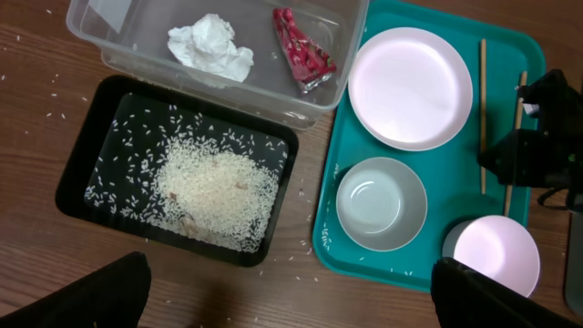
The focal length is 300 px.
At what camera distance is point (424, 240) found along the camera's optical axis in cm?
42.4

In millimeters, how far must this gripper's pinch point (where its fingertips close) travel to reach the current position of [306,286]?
340

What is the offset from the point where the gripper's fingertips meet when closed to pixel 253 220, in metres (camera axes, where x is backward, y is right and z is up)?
(-0.311, -0.052, -0.042)

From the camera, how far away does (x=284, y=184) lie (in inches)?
15.76

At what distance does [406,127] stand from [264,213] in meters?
0.242

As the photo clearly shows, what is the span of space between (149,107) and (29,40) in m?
0.191

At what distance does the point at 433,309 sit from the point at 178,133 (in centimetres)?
43.7

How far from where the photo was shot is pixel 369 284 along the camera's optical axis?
41.4 centimetres

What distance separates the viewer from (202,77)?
340 mm

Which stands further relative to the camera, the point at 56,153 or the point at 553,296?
the point at 553,296

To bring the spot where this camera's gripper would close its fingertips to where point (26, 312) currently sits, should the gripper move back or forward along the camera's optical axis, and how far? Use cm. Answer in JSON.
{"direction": "back", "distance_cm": 3.7}

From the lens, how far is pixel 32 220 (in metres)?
0.385

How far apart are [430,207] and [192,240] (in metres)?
0.339

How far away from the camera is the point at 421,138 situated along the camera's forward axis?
43.5 centimetres

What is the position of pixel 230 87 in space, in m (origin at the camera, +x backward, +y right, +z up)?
(-0.348, -0.073, 0.092)

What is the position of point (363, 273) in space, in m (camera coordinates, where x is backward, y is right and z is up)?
(-0.402, 0.097, -0.148)

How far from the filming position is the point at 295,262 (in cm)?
40.9

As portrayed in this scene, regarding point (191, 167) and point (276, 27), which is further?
point (276, 27)

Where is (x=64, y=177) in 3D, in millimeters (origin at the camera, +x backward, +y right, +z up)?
(-355, -277, -15)

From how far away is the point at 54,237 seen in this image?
1.262 feet

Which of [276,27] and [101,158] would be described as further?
[276,27]

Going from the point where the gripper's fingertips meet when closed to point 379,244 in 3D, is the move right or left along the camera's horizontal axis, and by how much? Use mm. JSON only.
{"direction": "right", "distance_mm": 116}

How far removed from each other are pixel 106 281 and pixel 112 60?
411 millimetres

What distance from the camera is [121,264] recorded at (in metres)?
0.081

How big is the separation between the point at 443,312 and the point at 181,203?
0.368 meters
